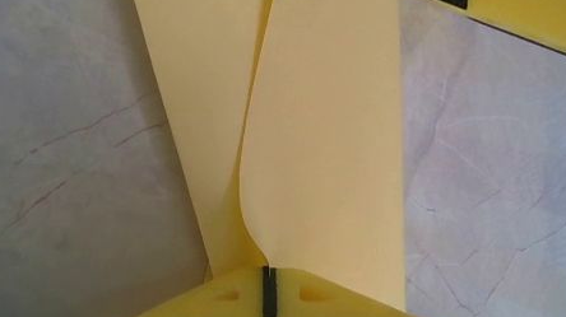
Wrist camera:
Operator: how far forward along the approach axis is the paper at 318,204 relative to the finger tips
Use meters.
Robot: About 0.011 m.
